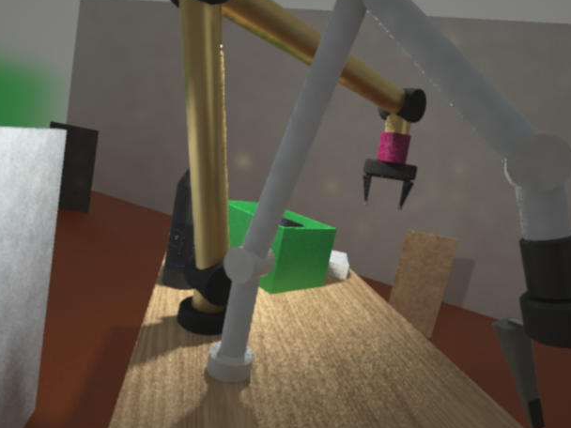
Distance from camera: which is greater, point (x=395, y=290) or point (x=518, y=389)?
point (x=395, y=290)
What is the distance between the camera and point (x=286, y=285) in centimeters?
96.2
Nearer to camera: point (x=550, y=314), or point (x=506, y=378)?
point (x=550, y=314)
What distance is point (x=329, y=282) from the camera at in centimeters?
111.7
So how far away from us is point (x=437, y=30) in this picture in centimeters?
40.1
